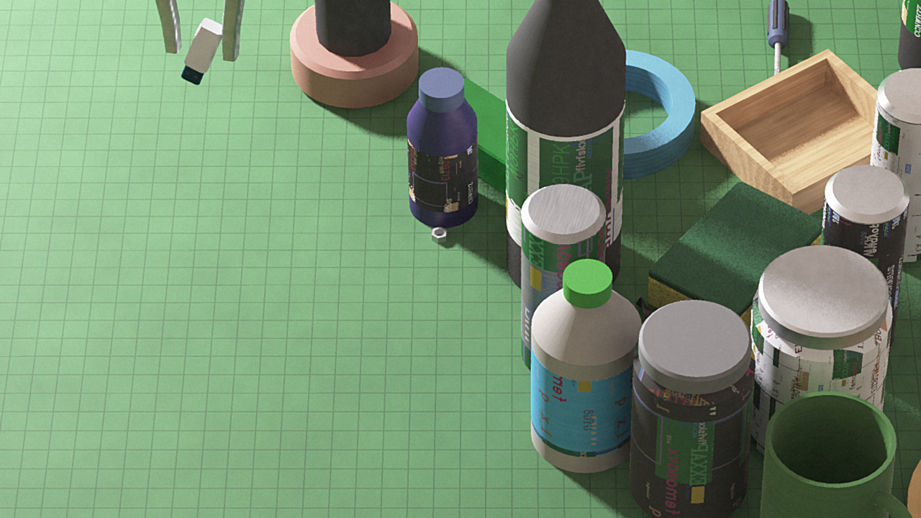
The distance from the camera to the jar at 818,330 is 219 cm.
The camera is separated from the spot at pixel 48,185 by 247 cm.
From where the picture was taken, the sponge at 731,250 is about 238 cm away.
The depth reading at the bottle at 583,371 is 222 cm.
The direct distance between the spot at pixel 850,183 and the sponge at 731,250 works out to 13 cm.
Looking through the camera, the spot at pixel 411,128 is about 239 cm away.
